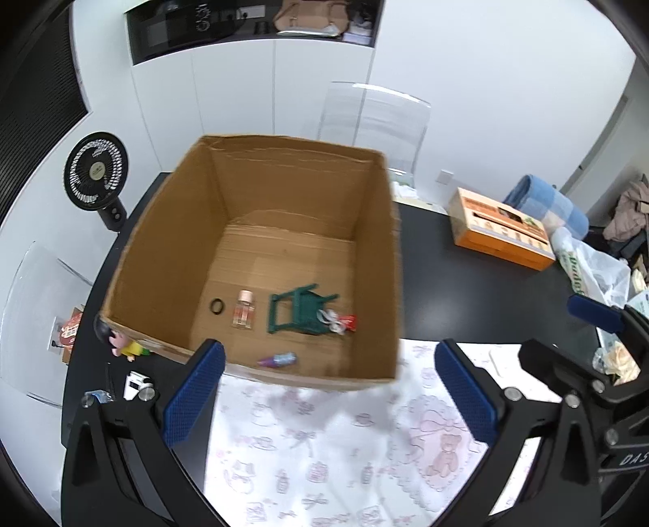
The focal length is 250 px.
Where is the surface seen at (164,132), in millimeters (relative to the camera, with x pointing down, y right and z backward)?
(-824, -994, -1097)

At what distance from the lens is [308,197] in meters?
0.414

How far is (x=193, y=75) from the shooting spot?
0.817m

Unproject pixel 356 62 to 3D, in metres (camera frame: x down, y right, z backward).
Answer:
(-0.893, 0.118, -0.798)

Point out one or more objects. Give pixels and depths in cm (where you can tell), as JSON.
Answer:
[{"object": "cardboard box", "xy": [260, 260], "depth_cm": 44.6}, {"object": "purple tube", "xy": [278, 360], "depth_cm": 34.5}, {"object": "green toy chair", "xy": [302, 310], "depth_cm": 36.2}, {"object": "small bottle", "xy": [244, 311], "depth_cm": 38.2}, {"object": "black ring", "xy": [217, 306]}]

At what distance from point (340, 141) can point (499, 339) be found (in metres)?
1.143

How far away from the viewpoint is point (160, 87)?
832mm

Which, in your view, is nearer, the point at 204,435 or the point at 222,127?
the point at 204,435

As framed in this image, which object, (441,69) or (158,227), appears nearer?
(158,227)

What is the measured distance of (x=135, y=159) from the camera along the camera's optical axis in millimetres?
1087

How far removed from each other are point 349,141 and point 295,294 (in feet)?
3.544

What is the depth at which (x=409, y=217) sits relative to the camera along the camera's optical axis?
0.563 meters

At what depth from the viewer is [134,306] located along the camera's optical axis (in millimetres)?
213

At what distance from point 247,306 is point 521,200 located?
908 millimetres

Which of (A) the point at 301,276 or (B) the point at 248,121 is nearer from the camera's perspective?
(A) the point at 301,276

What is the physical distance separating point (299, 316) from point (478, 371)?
0.295m

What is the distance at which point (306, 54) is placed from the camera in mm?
778

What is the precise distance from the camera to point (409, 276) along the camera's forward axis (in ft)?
1.581
